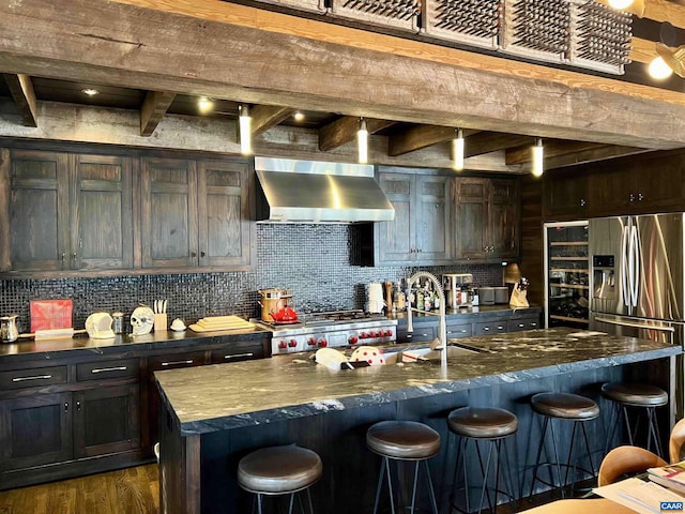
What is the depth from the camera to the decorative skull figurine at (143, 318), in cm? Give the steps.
Opposite edges: (141, 305), (141, 335)
Real span parallel to the image plane ≈ 25.2 cm
Apparent span = 335 − 305 = 30 px
Focal length ≈ 510 px
Distance from the camera = focal length × real span / apparent span = 510 × 25.2 / 30 = 428.4 cm
